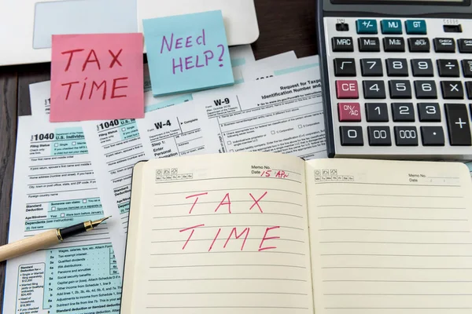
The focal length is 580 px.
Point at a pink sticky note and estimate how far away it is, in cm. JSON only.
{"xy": [97, 77], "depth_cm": 50.7}
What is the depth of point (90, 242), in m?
0.47
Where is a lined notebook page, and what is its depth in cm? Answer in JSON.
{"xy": [221, 236], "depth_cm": 43.6}
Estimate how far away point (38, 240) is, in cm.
45.6
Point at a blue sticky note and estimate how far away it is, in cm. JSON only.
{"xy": [187, 52], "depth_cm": 51.4}
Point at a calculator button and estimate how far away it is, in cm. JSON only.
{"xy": [458, 124], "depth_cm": 46.9}
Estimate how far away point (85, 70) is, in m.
0.51
